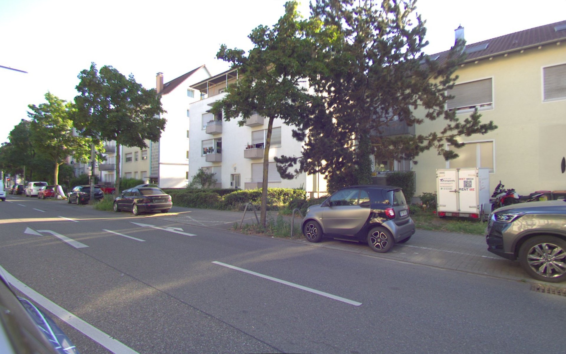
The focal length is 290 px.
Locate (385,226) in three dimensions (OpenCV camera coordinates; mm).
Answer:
(2562, 1179, 7036)

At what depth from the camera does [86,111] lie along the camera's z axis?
687 inches

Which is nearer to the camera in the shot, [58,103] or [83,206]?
[83,206]

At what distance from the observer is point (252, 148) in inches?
1027

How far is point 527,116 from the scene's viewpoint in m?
13.9

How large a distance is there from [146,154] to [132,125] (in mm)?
23935

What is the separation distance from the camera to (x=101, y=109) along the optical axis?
1968cm

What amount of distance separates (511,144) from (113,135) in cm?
2272

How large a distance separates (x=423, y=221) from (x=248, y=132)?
18.5m

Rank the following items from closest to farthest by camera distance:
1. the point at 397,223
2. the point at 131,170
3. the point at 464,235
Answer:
1. the point at 397,223
2. the point at 464,235
3. the point at 131,170

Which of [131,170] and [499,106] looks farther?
[131,170]

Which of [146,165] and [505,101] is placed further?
[146,165]

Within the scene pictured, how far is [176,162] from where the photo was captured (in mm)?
38322

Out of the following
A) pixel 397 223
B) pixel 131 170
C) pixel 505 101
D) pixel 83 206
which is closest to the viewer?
pixel 397 223

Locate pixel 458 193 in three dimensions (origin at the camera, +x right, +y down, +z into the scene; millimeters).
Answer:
(6409, 604, 10475)

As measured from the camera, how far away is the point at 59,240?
25.1ft

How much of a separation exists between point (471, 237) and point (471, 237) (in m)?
0.23

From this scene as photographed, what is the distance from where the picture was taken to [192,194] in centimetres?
2316

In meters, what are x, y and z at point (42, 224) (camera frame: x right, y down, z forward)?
(-8.88, 1.77, 11.07)

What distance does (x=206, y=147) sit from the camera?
3128 cm

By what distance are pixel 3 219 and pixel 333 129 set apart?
48.0 ft

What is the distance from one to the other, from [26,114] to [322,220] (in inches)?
1297

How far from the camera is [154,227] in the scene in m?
10.9
